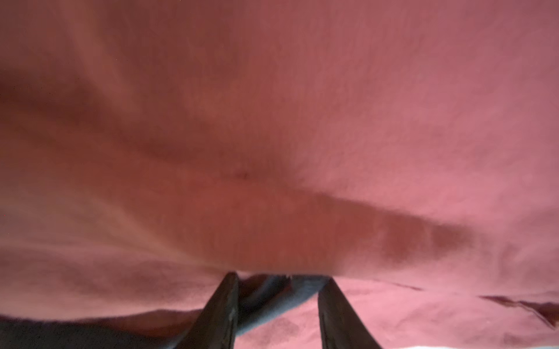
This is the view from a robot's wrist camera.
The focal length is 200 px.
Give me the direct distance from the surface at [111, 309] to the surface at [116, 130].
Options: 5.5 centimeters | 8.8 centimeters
8.8 centimeters

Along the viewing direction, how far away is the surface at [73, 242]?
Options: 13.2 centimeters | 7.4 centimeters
7.4 centimeters

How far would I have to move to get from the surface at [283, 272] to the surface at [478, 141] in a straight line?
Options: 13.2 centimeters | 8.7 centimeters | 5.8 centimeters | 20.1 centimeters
8.7 centimeters

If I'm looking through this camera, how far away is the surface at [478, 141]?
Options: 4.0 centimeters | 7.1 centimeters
7.1 centimeters

